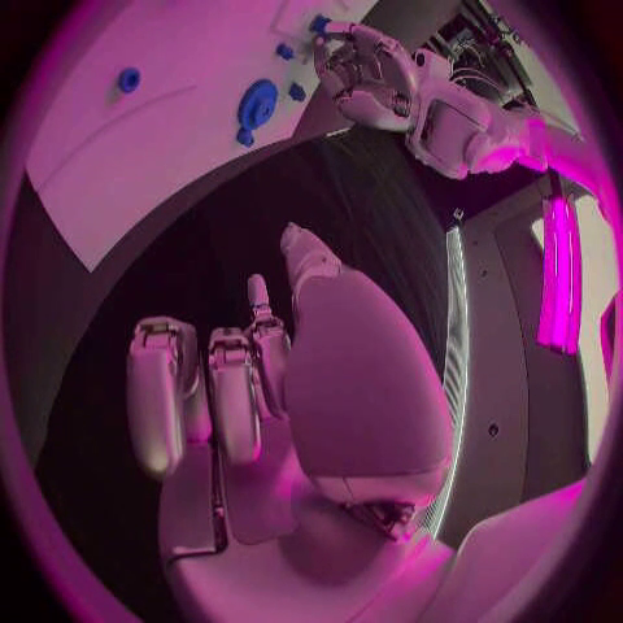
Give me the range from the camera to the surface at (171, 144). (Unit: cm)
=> About 11.6 centimeters.
